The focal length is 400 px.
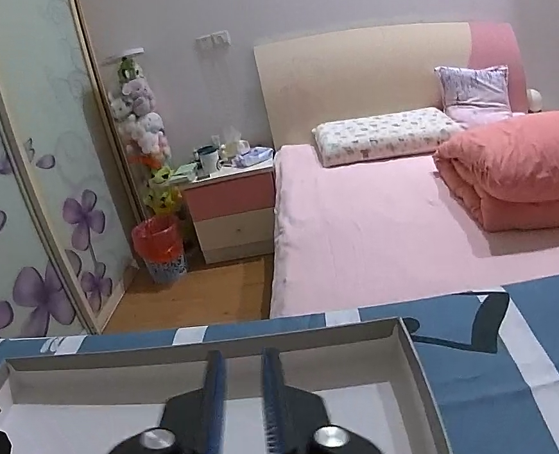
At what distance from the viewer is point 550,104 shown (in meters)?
1.950

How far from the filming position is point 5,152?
124.0 centimetres

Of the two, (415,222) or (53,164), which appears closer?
(415,222)

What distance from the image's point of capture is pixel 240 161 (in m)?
1.939

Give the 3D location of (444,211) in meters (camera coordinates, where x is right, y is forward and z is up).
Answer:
(0.509, 1.150, 0.056)

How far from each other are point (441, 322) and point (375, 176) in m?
1.274

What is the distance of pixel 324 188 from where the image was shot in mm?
1469

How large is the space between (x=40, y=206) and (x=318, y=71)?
1463 mm

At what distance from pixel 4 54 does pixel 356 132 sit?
5.167 feet

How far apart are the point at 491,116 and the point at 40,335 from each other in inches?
87.96

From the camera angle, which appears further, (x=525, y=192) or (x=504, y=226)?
(x=504, y=226)

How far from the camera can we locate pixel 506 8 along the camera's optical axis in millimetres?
1763

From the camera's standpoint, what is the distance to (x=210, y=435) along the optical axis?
0.241 ft

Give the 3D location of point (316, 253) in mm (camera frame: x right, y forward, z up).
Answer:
(99, 1073, -71)

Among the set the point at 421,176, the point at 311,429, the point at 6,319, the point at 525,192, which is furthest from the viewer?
the point at 421,176

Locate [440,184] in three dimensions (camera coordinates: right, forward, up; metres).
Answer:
(0.577, 1.334, 0.160)

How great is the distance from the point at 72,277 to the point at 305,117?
4.520 feet

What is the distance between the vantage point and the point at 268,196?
190.0 cm

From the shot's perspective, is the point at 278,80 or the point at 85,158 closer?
the point at 85,158

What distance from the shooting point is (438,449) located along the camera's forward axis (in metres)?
0.161

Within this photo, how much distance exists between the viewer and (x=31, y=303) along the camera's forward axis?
126.5 centimetres

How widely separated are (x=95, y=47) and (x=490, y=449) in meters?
2.394

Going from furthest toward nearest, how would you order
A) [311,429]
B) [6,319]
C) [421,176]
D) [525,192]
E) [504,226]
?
[421,176] > [6,319] > [504,226] > [525,192] > [311,429]
